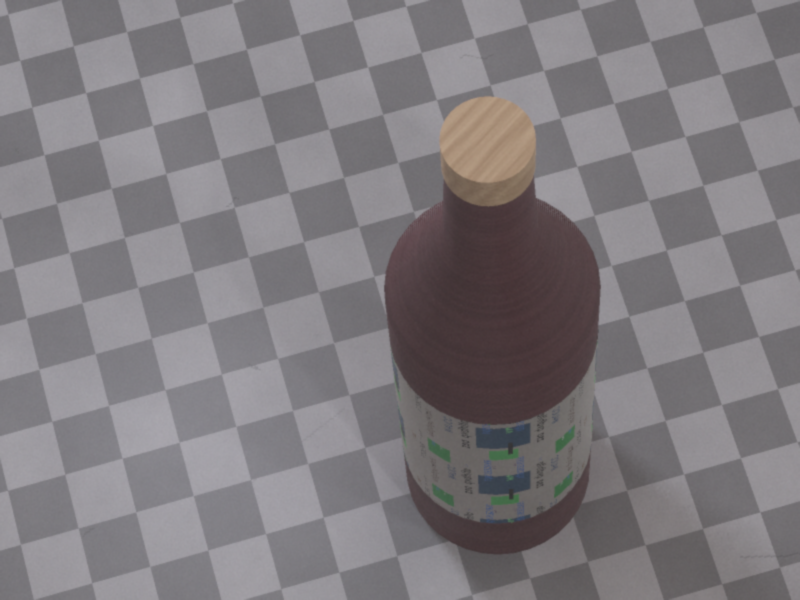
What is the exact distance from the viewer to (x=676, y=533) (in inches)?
43.15

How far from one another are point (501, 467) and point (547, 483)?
0.125ft

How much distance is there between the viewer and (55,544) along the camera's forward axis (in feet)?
3.629

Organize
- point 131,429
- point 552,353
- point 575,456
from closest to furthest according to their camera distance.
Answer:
point 552,353, point 575,456, point 131,429

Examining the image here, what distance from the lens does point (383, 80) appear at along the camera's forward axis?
118.5cm

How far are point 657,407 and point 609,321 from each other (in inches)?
1.71

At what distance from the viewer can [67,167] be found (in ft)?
3.854

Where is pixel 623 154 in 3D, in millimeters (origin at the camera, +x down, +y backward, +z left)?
(-63, -1165, -97)

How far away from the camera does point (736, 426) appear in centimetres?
111.3

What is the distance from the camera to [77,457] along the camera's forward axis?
1.121 m

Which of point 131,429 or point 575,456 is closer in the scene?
point 575,456

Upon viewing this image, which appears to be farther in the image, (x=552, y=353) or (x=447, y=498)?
(x=447, y=498)

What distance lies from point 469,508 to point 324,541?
0.081 metres

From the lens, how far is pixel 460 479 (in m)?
1.019

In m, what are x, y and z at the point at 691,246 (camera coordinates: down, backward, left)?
(-0.023, -1.147, -0.125)

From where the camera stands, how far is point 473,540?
1084 millimetres

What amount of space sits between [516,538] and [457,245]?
230 mm

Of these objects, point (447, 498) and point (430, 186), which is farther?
point (430, 186)

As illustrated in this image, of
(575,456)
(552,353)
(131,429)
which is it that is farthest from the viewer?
(131,429)

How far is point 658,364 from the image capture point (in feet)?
3.694

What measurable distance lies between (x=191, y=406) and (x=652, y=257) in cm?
20.6

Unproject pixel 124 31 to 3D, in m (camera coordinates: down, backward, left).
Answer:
(-0.120, -1.200, 0.123)

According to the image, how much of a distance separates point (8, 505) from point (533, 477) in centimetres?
23.5
